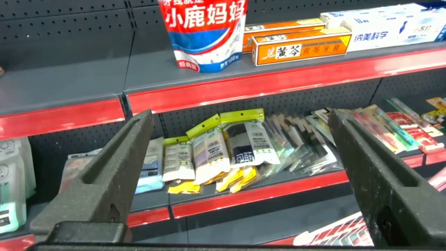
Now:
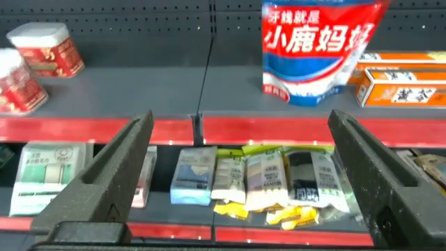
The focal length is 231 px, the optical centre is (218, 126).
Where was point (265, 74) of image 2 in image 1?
[175, 52]
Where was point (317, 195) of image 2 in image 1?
[253, 155]
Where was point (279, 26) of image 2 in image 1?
[174, 8]
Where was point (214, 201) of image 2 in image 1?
[167, 183]
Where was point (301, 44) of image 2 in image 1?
[194, 20]
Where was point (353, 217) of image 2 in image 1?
[287, 169]
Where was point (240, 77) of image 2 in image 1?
[160, 60]
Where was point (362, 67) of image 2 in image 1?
[251, 36]
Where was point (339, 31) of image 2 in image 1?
[221, 7]
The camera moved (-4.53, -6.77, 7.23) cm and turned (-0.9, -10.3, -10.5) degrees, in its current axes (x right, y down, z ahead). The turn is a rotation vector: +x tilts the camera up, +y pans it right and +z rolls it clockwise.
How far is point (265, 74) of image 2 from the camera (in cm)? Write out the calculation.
Same point in image 1: (175, 52)
Lens distortion: small
Without the rotation = (175, 52) rotated by (0.9, 10.3, 10.5) degrees = (231, 46)
Parallax in x = 231 - 265 = -34 px
Pixels from centre = 231 - 218 = 13 px
Depth = (focal length × move right - pixels from centre × move ahead) / parallax = (231 × (-4.53) - 13 × 7.23) / (-34) = (-1046.43 - 93.99) / (-34) = -1140.42 / (-34) = 33.5 cm
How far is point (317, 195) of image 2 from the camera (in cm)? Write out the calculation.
Same point in image 1: (253, 155)
Lens distortion: small
Without the rotation = (253, 155) rotated by (0.9, 10.3, 10.5) degrees = (291, 163)
Parallax in y = 163 - 195 = -32 px
Pixels from centre = 163 - 126 = 37 px
Depth = (focal length × move down - pixels from centre × move ahead) / parallax = (231 × (-6.77) - 37 × 7.23) / (-32) = (-1563.87 - 267.51) / (-32) = -1831.38 / (-32) = 57.2 cm
